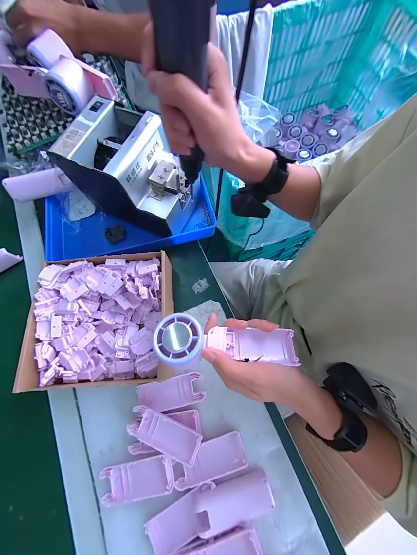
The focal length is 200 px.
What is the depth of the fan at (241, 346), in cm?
22.8
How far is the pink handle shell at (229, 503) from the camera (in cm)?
26.2
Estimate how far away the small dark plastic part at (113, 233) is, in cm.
39.5
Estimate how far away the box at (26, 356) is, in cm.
31.6
